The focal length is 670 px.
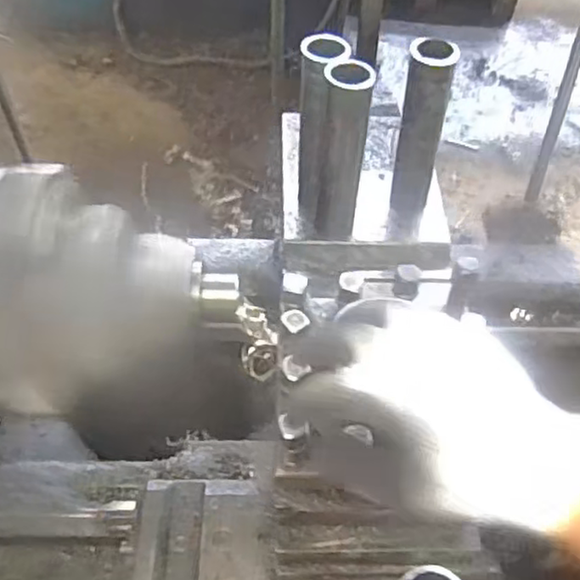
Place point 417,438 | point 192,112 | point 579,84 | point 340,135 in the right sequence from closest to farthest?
1. point 417,438
2. point 340,135
3. point 192,112
4. point 579,84

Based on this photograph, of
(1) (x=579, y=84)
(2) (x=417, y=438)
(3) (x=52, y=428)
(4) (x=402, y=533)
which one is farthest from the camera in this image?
(1) (x=579, y=84)

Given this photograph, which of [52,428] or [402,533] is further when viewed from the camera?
[52,428]

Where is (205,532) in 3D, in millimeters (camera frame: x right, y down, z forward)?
(-74, 213, 586)

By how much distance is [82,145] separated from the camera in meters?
2.18

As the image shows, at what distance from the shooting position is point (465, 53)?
2.61 m

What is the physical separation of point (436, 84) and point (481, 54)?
2141mm

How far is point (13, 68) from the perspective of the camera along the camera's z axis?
7.517ft

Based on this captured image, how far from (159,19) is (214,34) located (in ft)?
0.62

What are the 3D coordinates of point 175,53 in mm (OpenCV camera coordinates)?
(-389, -808, 2397)

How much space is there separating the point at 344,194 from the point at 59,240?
284mm

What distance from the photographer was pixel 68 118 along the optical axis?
2.27 m

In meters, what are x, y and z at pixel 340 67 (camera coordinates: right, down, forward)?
(0.047, -0.200, 0.617)

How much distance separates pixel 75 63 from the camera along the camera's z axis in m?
2.37

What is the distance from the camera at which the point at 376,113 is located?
89.9 cm

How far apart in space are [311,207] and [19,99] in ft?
6.07

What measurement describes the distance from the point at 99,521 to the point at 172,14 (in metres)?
2.11

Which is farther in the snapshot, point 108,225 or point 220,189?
point 220,189

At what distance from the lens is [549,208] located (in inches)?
32.20

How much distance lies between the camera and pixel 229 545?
581mm

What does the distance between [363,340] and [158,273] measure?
255 mm

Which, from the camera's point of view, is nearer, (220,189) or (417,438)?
(417,438)

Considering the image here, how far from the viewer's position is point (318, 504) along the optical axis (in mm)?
497
